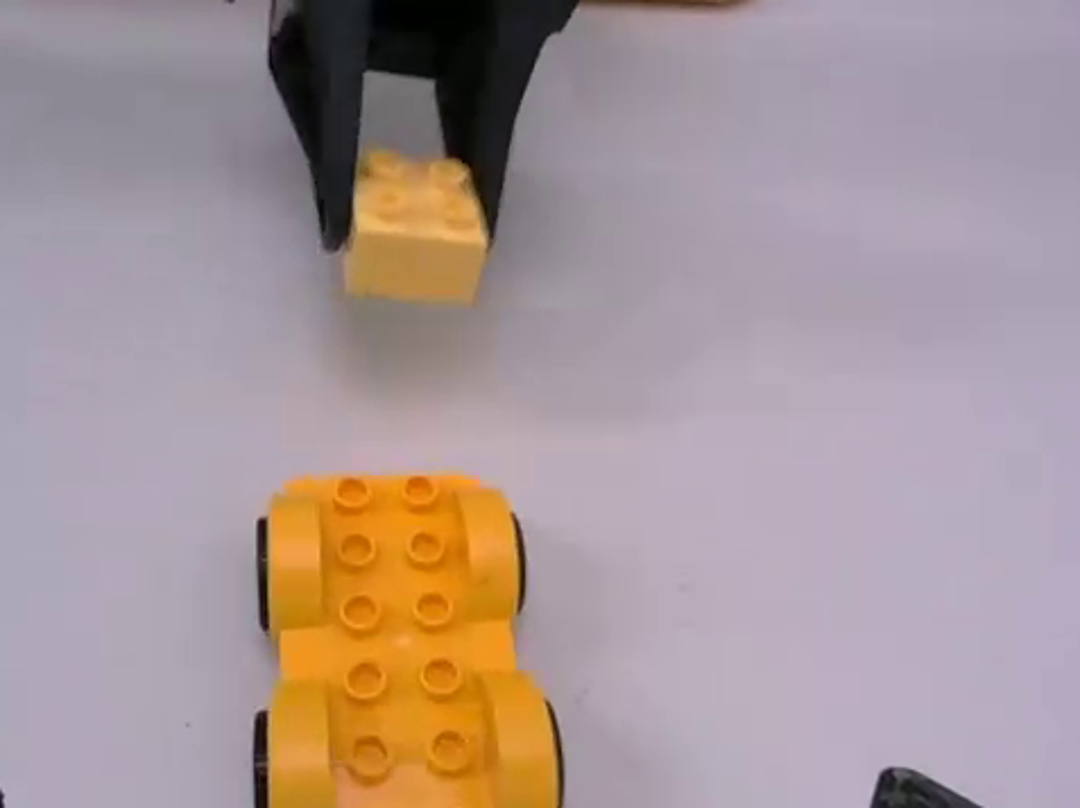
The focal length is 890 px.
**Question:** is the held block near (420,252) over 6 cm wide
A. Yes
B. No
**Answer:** B

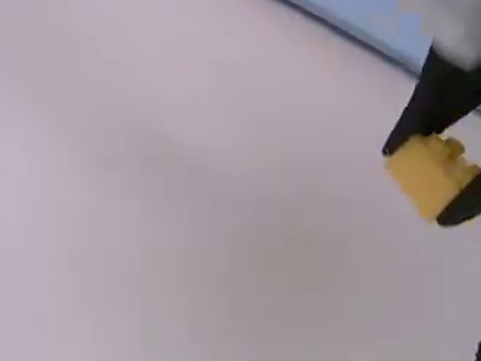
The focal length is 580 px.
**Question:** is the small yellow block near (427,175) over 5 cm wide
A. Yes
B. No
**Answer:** B

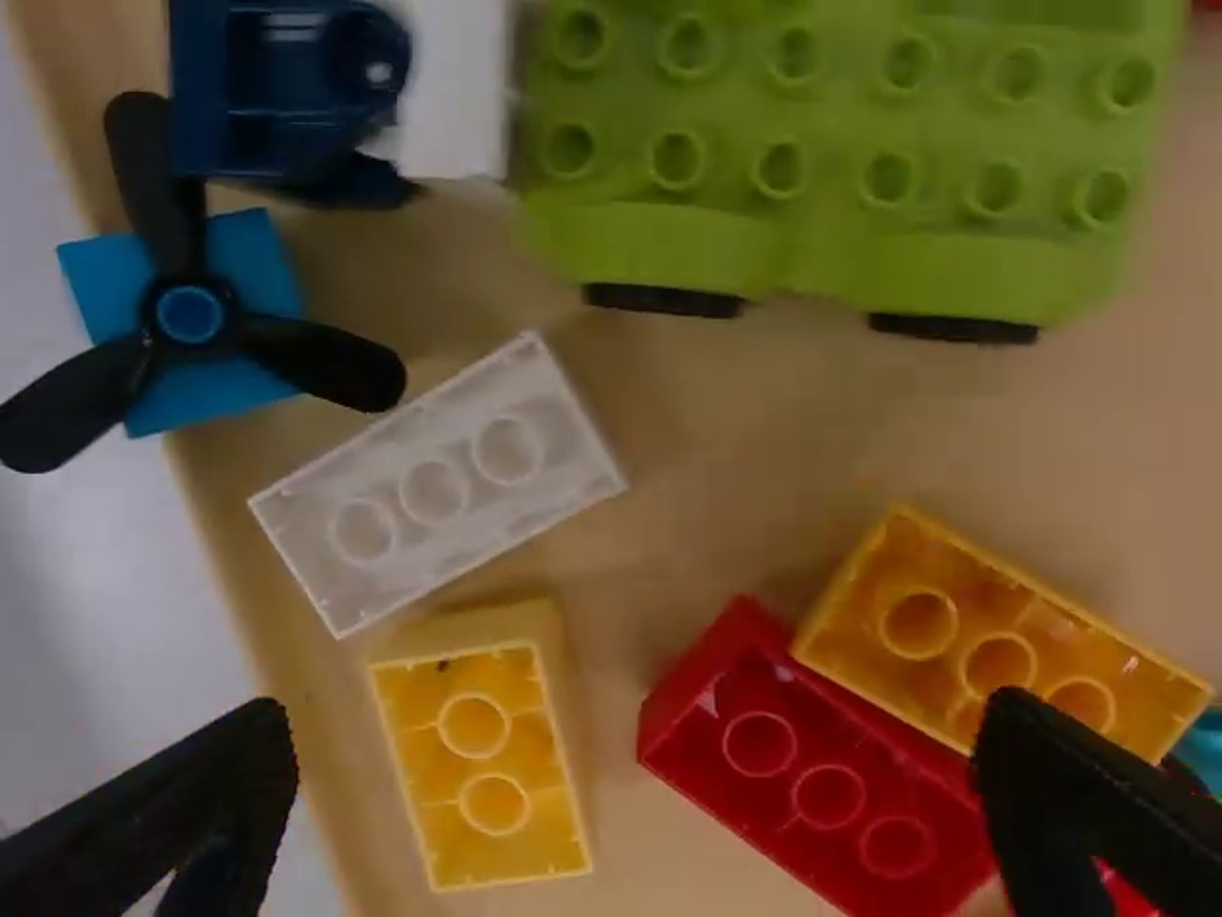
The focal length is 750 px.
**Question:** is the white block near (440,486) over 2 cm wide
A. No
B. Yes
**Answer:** B

